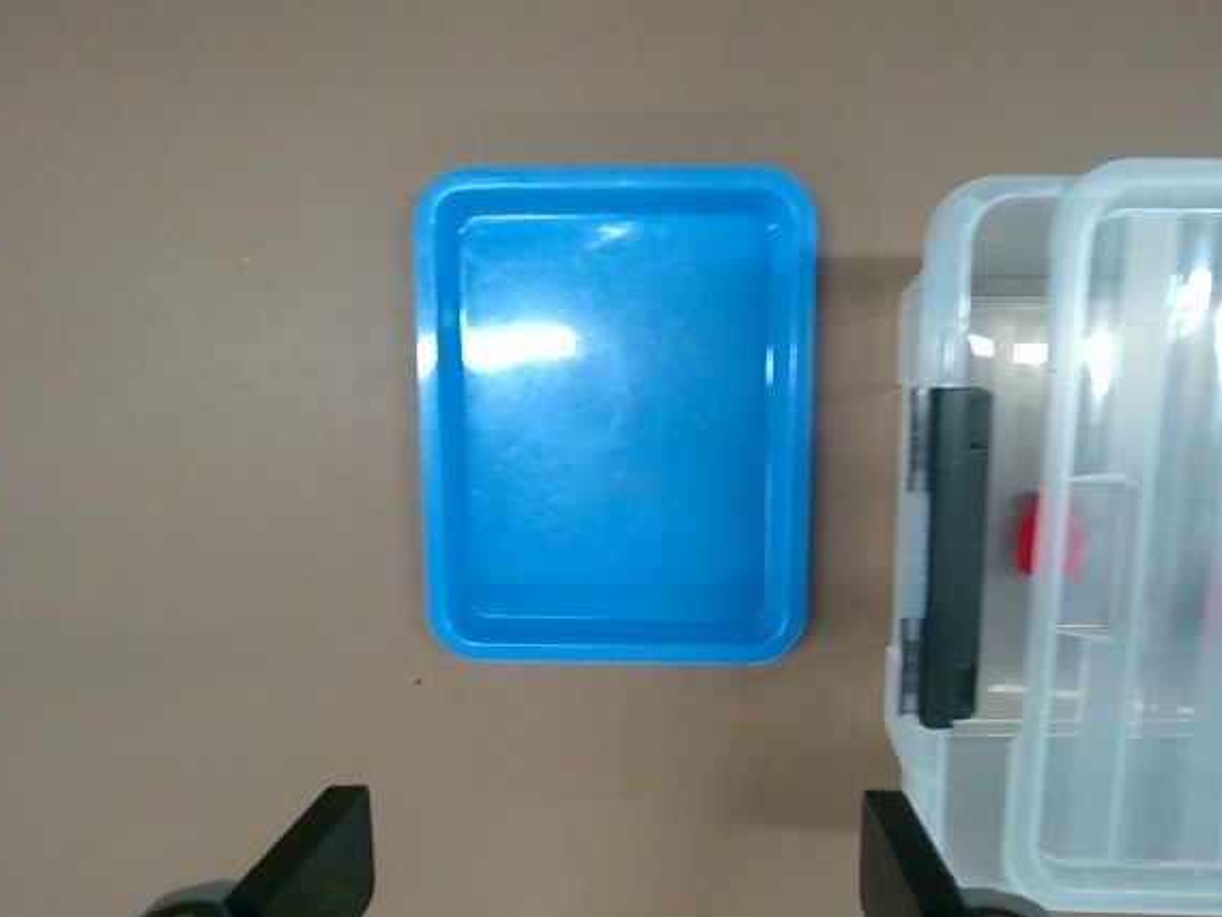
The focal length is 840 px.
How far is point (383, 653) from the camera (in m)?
0.619
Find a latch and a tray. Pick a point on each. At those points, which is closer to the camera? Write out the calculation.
Latch: at (952, 548), depth ≈ 42.6 cm
Tray: at (615, 409), depth ≈ 58.9 cm
Comparison: 42.6 < 58.9
Answer: latch
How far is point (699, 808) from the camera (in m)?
0.633
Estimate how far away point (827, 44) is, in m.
0.554
